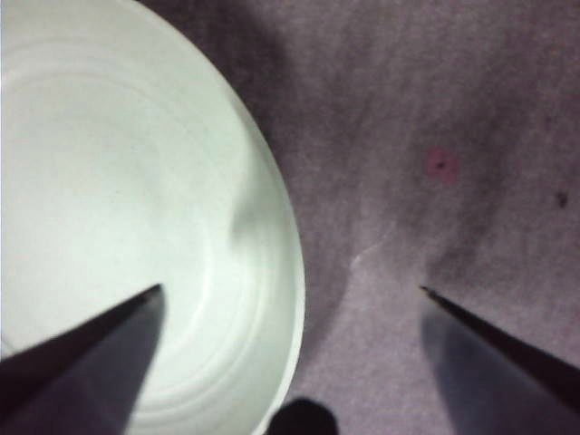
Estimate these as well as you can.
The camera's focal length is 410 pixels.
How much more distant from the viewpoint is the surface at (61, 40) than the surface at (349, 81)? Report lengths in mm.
23 millimetres.
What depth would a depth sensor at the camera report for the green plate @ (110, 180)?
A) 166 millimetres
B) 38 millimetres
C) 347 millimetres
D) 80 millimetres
A
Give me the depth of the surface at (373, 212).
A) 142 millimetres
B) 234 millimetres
A
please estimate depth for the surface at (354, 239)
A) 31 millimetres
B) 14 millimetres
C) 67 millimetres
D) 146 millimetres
D
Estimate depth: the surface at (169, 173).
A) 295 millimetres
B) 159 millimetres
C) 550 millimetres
B
